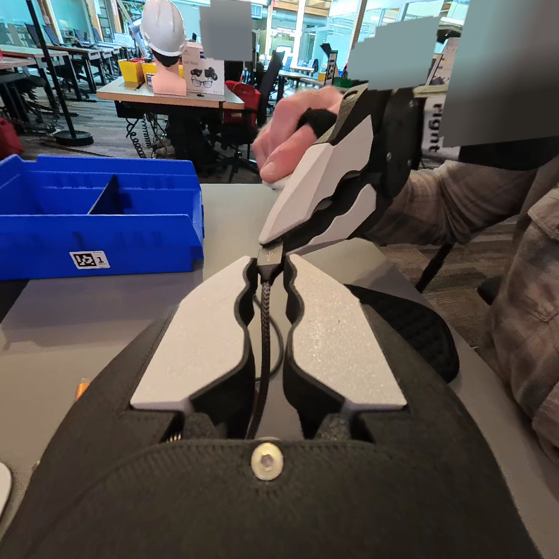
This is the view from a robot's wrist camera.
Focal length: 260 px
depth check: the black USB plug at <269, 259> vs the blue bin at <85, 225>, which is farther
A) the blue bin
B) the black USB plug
A
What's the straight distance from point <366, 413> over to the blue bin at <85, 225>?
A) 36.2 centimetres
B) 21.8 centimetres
A
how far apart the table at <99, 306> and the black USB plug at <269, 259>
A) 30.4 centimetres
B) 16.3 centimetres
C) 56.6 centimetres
A
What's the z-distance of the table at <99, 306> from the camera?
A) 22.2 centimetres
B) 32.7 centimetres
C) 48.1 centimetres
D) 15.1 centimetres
B
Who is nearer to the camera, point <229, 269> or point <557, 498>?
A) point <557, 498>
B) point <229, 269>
B
